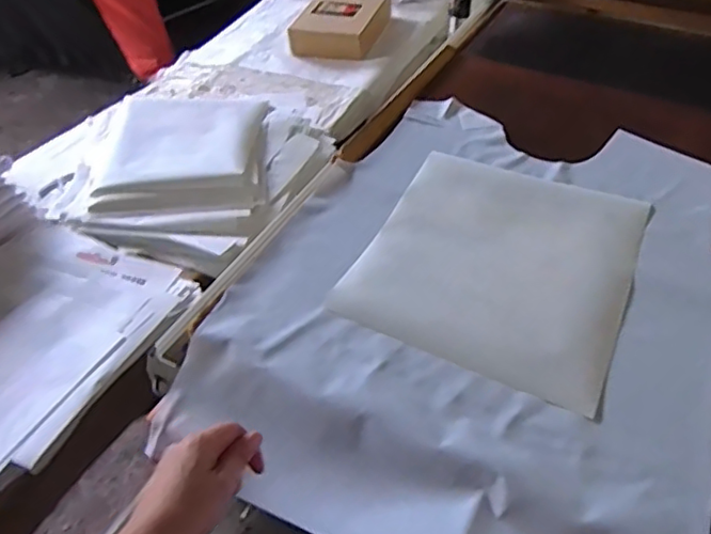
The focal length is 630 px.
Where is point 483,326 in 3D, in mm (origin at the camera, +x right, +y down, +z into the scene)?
(145, 67, 716)

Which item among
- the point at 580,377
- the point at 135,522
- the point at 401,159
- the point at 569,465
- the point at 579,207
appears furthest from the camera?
the point at 401,159

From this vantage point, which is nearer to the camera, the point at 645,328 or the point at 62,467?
the point at 645,328

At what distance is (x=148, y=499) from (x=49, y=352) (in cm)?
55.5

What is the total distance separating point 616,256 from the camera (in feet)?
2.559

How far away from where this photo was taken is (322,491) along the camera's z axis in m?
0.608

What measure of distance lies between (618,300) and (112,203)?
2.867 feet

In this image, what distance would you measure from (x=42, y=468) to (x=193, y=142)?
0.655m

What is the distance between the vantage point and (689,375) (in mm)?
658

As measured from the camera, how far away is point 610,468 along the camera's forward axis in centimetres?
59.3

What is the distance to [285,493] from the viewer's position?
60.8cm

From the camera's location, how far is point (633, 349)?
68.3 centimetres

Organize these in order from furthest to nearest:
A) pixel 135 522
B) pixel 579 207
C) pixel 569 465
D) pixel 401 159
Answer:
pixel 401 159, pixel 579 207, pixel 569 465, pixel 135 522

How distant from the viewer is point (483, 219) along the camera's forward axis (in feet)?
2.748

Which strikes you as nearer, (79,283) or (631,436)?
(631,436)

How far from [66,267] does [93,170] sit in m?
0.285

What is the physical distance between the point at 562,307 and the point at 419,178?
0.282 metres

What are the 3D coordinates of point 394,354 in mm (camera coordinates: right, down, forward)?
(43, 95, 689)

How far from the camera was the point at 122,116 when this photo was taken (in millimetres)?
1318

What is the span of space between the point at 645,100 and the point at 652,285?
41.5 centimetres

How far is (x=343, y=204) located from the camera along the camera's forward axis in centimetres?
86.8

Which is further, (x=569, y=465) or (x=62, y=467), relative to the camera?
(x=62, y=467)

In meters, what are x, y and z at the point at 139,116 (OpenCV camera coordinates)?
(-0.441, -0.306, 1.287)
